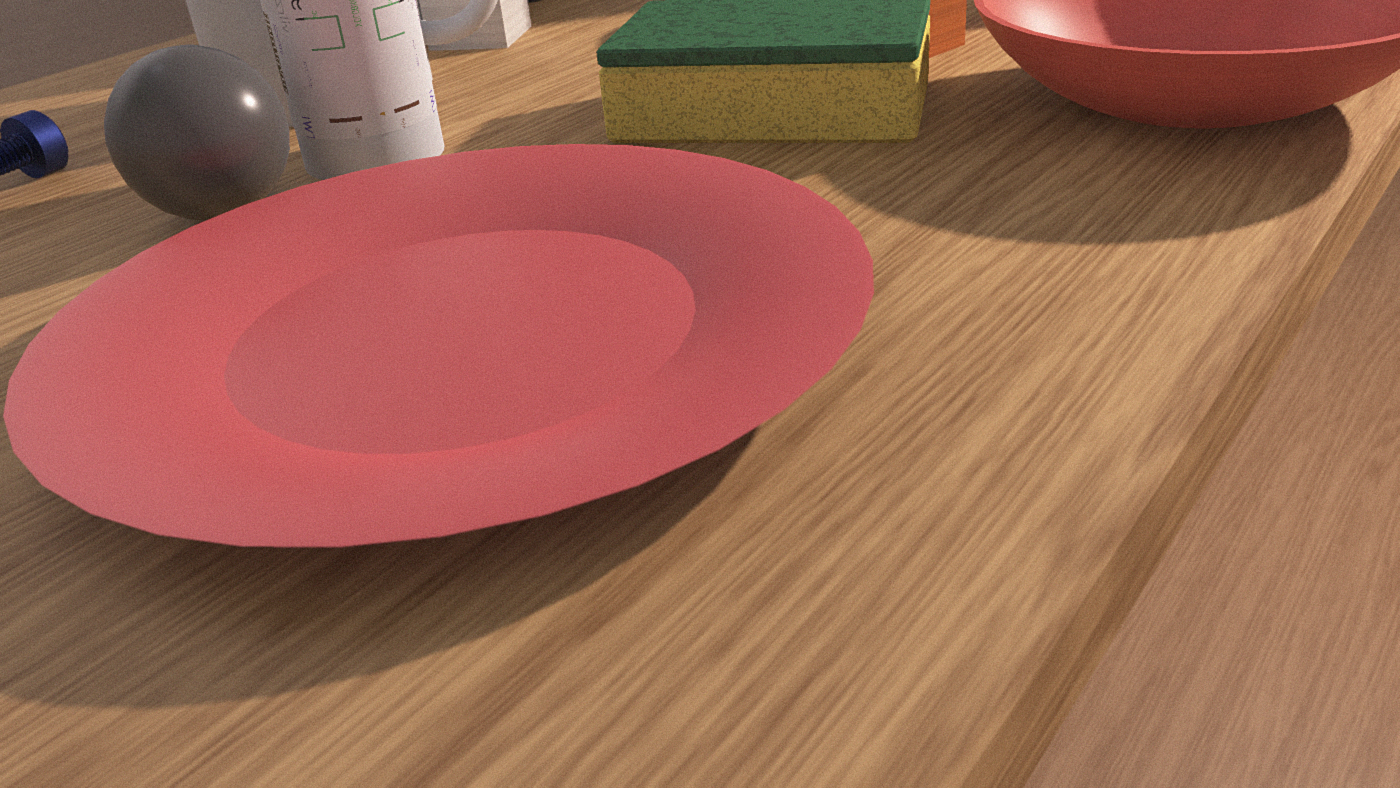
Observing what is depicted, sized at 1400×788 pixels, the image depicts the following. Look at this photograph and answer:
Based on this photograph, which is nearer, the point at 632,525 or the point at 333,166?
the point at 632,525

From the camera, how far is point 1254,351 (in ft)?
0.888

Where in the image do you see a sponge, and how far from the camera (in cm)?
(767, 72), 38.6 cm

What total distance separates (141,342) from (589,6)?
373 mm

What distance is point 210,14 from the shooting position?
17.55 inches

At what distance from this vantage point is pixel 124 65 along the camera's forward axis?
1.866 ft

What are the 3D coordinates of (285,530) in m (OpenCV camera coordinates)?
(-0.073, 0.024, 0.207)

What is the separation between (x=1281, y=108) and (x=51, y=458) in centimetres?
34.1

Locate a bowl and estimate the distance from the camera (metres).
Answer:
(1200,75), 0.337 metres

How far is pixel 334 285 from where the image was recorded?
12.55 inches

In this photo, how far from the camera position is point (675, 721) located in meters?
0.180

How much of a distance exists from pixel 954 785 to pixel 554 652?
0.068 m

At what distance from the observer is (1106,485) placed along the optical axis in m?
0.222

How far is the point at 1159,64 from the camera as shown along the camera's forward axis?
339mm

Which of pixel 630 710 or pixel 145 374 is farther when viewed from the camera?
pixel 145 374

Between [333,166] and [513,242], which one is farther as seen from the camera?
[333,166]

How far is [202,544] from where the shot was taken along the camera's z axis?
229 millimetres

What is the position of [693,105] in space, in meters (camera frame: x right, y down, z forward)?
(-0.002, -0.098, 0.397)
